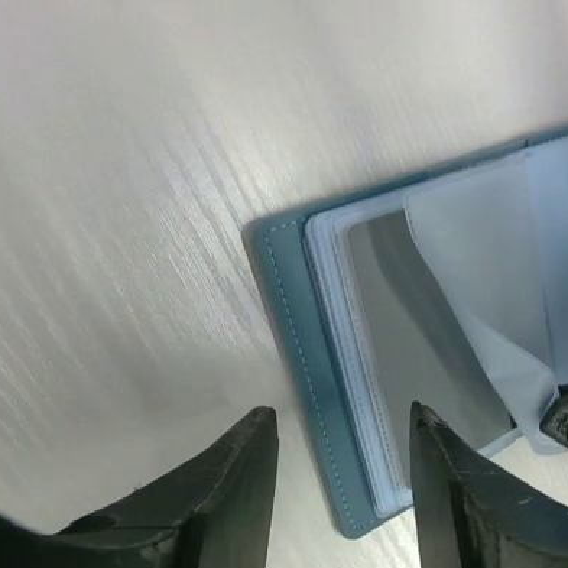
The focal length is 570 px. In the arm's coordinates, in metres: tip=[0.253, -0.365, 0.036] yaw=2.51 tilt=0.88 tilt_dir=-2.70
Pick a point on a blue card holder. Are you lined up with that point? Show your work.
Blue card holder: pixel (284, 260)
Where the gripper would land if lowered vertically: (311, 406)
Gap right in the picture ~ -0.008 m
Gap up in the picture ~ 0.041 m
Picture right, in the arm's axes = (cos(yaw), sin(yaw)) = (cos(2.51), sin(2.51)) = (-0.807, 0.590)
Picture up, in the arm's axes = (-sin(yaw), cos(yaw)) = (-0.590, -0.807)
Move = gap right * picture right + gap up * picture up = -0.008 * (-0.807, 0.590) + 0.041 * (-0.590, -0.807) = (-0.018, -0.038) m
Target = tip + move = (0.253, -0.365) + (-0.018, -0.038) = (0.235, -0.403) m
Length of the move = sqrt((-0.018)**2 + (-0.038)**2) = 0.042 m
Lined up (within 0.02 m)? 0.042 >= 0.02, so no
